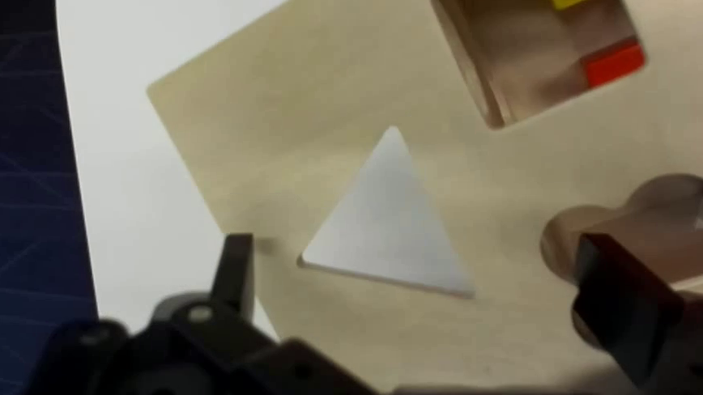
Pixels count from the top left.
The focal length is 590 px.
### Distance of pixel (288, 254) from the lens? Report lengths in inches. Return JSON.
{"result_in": 7.0}

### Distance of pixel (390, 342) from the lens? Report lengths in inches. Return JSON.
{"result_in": 7.1}

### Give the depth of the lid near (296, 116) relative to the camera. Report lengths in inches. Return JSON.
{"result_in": 6.4}

